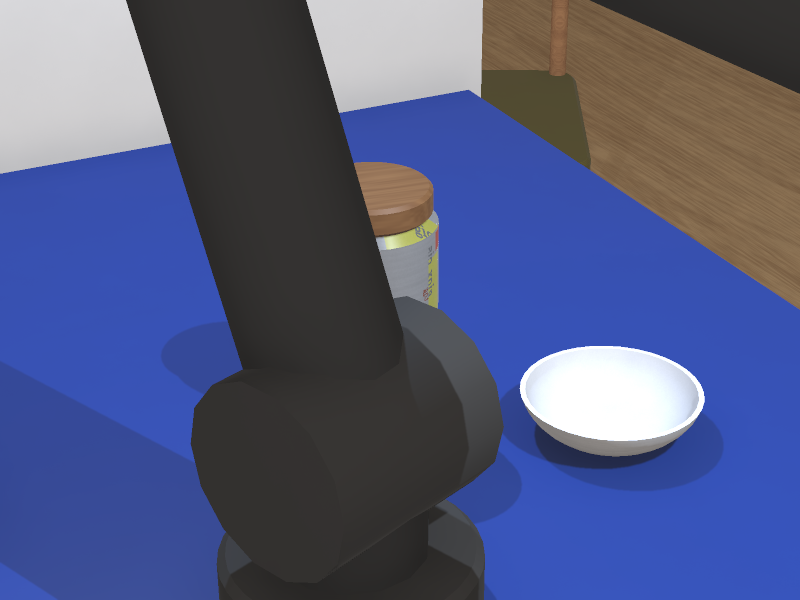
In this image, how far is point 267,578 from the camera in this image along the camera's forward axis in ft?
2.356

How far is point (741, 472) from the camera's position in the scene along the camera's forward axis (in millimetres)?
853

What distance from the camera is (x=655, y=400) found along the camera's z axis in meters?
0.903

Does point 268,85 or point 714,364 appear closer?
point 268,85

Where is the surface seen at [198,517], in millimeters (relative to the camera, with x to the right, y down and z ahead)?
(-103, 111, 819)

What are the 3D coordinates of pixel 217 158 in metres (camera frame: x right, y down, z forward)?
(-0.074, -0.058, 0.650)

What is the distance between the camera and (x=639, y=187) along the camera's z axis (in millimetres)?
3404

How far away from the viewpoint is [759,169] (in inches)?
137.27

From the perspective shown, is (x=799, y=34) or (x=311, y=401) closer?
(x=799, y=34)

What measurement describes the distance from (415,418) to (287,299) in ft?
0.246

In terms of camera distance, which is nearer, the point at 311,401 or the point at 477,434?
the point at 311,401

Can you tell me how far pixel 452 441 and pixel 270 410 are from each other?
8.5cm

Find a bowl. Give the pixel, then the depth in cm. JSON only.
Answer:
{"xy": [611, 399], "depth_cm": 91.1}

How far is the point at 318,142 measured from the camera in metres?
0.657

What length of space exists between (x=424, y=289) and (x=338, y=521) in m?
0.198

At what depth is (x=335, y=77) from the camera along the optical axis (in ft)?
4.284

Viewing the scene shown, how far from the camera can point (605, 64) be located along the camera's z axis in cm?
409.0
